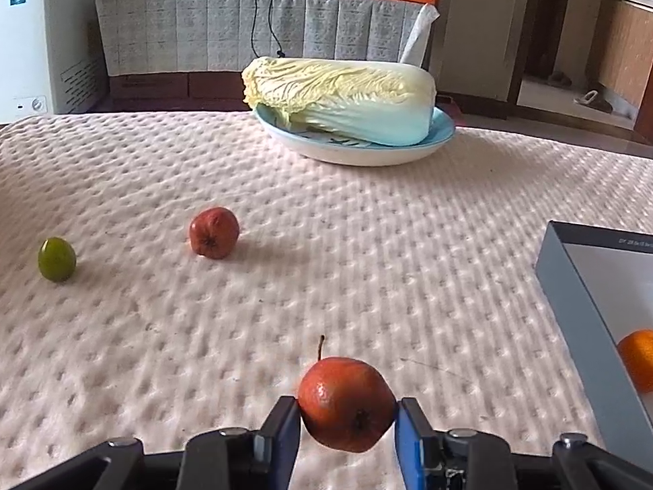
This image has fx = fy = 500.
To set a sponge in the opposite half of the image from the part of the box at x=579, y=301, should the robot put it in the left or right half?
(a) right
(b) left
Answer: b
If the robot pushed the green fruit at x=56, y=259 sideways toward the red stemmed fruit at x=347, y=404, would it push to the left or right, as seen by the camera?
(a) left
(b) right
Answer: b
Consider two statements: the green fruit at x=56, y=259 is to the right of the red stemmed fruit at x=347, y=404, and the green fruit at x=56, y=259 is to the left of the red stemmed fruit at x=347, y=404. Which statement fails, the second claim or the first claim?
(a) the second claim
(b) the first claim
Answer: b
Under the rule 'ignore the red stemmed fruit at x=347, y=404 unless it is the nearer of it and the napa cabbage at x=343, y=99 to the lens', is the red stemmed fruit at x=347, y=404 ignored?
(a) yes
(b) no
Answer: b
